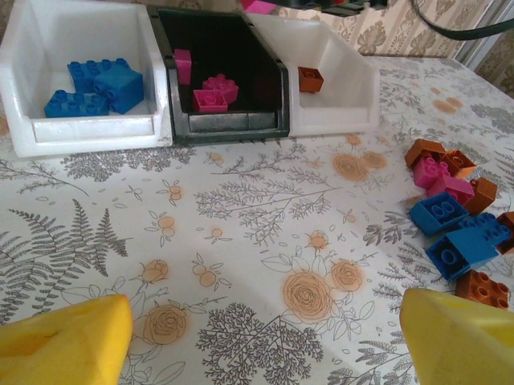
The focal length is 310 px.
Q1. Pushing it toward the image centre, which direction does the blue brick near <65, 104> go: right or left?
A1. right

Q2. If you reflected this image in a mirror held along its bottom edge, would the reflection show the magenta-pink lego near <220, 83> to the right or left of the orange brick near <475, 286>?
A2. left

Q3. Would a coin placed midway between the magenta-pink lego near <220, 83> and the orange brick near <475, 286> be on the left of the orange brick near <475, 286> in the photo?
A3. yes

Q4. Suppose you list the objects from nearest to farthest relative to the camera. Is the magenta-pink lego near <220, 83> listed later than the orange brick near <475, 286>?
A4. yes

Q5. Scanning upward from the bottom edge of the image, which of the orange brick near <475, 286> or the blue brick near <65, 104> do you hit last?
A5. the blue brick

